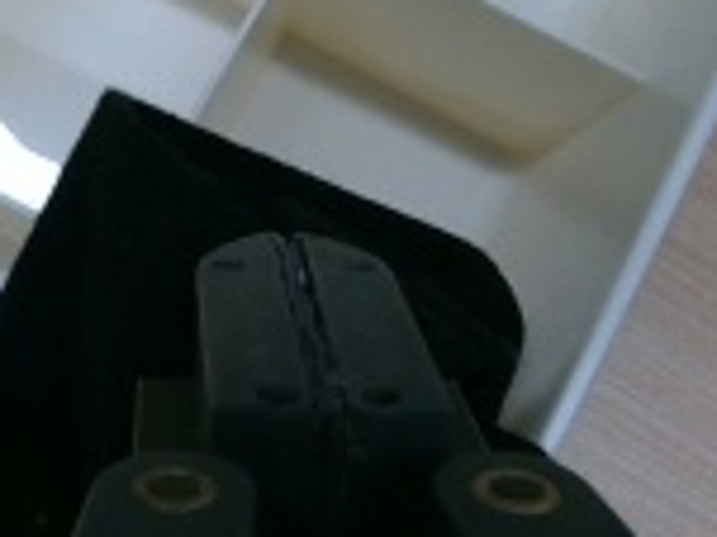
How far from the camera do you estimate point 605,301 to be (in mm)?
130

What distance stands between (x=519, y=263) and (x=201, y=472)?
0.126 meters

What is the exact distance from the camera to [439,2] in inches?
6.64

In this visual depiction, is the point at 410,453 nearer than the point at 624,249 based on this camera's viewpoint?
Yes

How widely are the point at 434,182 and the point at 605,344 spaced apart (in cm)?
8.8

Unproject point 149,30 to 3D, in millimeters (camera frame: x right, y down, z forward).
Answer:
(-42, -47, 200)

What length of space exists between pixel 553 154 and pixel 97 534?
14.7 centimetres

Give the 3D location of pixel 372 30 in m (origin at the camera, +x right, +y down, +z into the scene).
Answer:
(0.002, -0.042, 0.187)

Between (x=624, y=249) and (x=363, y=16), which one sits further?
(x=363, y=16)

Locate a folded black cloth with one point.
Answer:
[83, 330]

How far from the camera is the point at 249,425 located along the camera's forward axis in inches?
3.12

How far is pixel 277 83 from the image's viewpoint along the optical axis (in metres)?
0.202

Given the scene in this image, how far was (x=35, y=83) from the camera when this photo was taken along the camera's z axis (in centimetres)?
19.5

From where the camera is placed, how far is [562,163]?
0.192 m

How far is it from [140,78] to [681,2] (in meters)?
0.097

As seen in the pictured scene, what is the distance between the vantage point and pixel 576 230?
0.533 feet

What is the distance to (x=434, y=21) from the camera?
17.5 cm
